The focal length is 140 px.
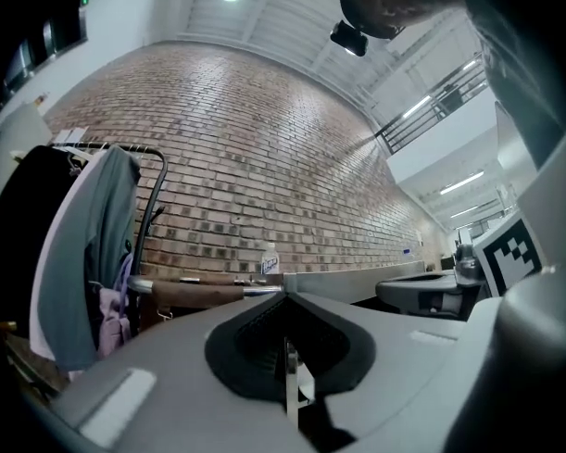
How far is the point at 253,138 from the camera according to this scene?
952mm

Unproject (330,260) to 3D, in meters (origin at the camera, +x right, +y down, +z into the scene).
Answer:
(0.322, 0.235, 0.911)

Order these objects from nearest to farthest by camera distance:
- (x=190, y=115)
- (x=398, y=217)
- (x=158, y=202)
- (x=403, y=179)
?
(x=158, y=202)
(x=190, y=115)
(x=398, y=217)
(x=403, y=179)

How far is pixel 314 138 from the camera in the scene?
1335mm

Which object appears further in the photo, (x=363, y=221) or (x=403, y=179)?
(x=403, y=179)

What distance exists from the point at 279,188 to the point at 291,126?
0.826 m

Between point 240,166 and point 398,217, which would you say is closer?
point 240,166

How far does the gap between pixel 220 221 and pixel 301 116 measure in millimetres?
1572

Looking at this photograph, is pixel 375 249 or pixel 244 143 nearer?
pixel 244 143

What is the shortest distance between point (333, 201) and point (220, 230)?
35.61 inches

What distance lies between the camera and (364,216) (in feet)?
4.221

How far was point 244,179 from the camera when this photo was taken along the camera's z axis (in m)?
0.812

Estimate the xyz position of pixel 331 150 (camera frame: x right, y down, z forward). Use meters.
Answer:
(0.536, -0.854, 1.404)

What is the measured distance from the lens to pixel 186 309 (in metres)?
0.180

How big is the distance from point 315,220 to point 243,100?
1.344 meters

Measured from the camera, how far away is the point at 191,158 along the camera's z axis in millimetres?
698

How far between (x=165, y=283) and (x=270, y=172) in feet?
2.882

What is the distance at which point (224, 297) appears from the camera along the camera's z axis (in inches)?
8.00

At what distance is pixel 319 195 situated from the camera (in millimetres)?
1067

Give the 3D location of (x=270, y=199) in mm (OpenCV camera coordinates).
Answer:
(-80, -166, 850)

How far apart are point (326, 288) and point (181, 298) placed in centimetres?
26.1

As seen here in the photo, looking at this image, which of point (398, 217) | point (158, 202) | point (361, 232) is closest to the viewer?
point (158, 202)

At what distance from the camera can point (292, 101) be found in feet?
4.788
